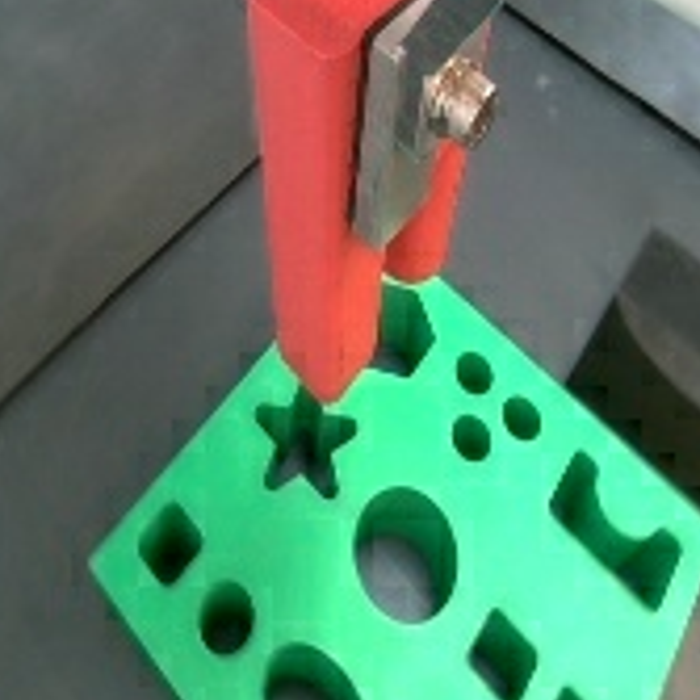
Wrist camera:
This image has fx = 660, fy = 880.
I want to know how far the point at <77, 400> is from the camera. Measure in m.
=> Approx. 0.404 m.
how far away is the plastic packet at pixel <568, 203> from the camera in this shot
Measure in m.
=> Plastic packet not visible.
